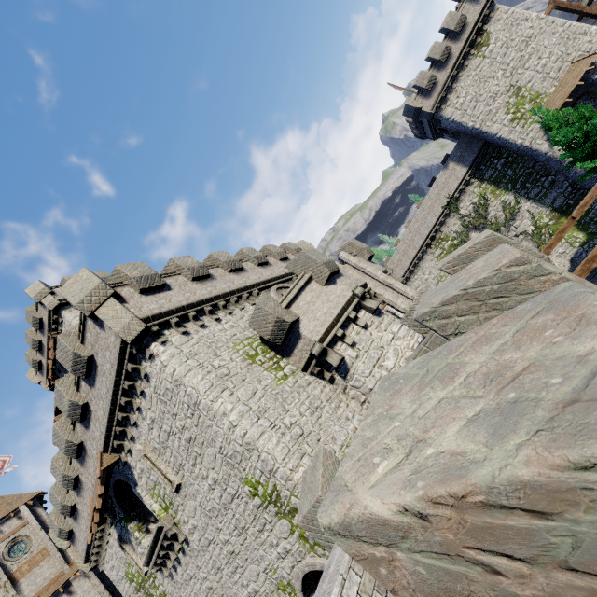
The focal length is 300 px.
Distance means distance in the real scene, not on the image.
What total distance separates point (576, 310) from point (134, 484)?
18.7 metres

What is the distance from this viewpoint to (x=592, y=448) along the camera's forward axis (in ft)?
2.43

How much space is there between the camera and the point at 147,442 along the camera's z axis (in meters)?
13.3

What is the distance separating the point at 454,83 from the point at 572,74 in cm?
958

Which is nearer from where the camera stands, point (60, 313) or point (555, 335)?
point (555, 335)

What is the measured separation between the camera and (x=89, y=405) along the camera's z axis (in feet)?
46.9

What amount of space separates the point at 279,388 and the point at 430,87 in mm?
35323

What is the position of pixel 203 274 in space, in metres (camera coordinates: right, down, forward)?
(-5.22, -1.31, 16.47)

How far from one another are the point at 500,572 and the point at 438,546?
17 centimetres

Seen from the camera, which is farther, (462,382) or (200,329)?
(200,329)

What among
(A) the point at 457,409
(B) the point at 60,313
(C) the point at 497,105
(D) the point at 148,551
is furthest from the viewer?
(C) the point at 497,105

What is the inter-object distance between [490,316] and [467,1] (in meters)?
40.8

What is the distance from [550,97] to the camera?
27844mm

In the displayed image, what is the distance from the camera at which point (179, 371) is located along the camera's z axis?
446 inches

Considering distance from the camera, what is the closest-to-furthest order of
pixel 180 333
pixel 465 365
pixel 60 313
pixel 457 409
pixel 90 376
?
pixel 457 409
pixel 465 365
pixel 180 333
pixel 90 376
pixel 60 313

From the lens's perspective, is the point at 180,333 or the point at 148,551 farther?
the point at 148,551

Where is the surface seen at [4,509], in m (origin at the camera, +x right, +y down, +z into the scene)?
(-29.67, 21.30, 30.09)

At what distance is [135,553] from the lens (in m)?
16.7

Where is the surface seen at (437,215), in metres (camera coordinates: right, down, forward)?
(17.01, -10.14, 36.66)

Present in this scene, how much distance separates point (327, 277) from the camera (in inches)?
553

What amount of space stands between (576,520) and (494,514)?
0.18m

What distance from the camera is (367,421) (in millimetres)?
1762

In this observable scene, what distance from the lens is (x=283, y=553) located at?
10719mm
